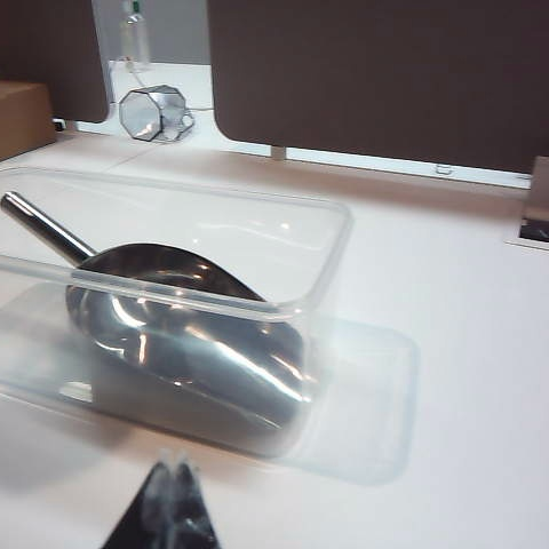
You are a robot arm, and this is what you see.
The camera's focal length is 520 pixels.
Input: Depth reading at the handle located at [74, 251]? Give it in inches. No need to be exact.
Output: ~15 inches
Input: What side-to-side motion aligns the claw with the handle located at [74, 251]? Give it in inches. No need to be exact.
Output: 4 inches left
